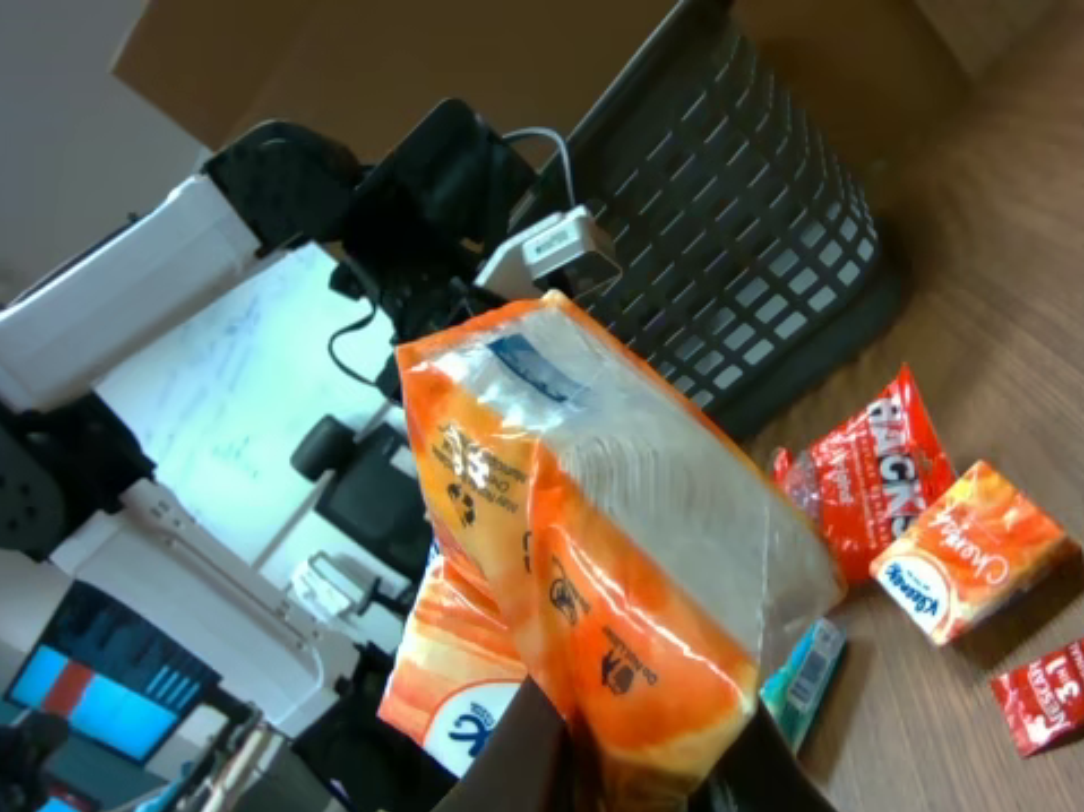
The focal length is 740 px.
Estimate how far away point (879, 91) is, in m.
0.81
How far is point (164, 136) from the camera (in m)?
2.33
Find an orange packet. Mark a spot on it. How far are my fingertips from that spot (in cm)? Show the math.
Where the fingertips would meet: pixel (638, 675), depth ≈ 9.5 cm
Orange packet: pixel (981, 546), depth ≈ 32.0 cm
Forward = object depth − fingertip depth = 32.0 − 9.5 = 22.5 cm
Right of the fingertips ≈ 14.9 cm
Down from the fingertips ≈ 2.7 cm
Total distance = √(forward² + right² + down²) = √(22.5² + 14.9² + 2.7²) = 27.1 cm
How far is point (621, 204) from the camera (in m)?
0.54
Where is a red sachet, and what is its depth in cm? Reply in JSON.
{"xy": [1057, 693], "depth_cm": 27.6}
